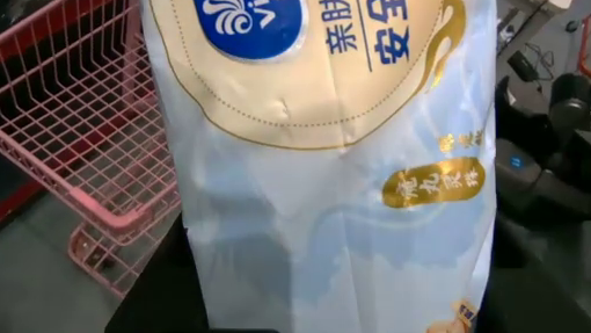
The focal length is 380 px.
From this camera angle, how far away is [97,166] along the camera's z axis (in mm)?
1182

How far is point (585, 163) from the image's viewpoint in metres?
1.55

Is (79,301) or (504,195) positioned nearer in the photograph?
(79,301)

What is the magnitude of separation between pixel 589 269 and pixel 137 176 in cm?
179.5

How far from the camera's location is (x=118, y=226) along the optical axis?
17.17 inches

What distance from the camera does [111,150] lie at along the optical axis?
1.21 m

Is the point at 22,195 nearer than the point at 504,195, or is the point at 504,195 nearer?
the point at 22,195

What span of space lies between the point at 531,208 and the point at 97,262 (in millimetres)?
1491

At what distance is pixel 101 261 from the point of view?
100.2 centimetres

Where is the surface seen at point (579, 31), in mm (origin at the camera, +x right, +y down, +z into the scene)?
(1856, -879, 2448)

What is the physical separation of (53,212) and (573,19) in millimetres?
3080

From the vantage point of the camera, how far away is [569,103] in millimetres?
1249

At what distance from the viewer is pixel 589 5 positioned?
262.1cm

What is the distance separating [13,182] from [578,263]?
6.636 feet

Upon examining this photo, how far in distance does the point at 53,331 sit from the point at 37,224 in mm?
296

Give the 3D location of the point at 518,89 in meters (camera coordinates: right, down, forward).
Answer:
(0.955, -0.327, 1.614)

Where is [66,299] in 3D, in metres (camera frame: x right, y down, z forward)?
(-0.619, 0.361, 1.027)

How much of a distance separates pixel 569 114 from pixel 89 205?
1438 millimetres

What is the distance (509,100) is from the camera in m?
1.55

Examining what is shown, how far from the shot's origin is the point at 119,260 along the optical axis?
1034 mm
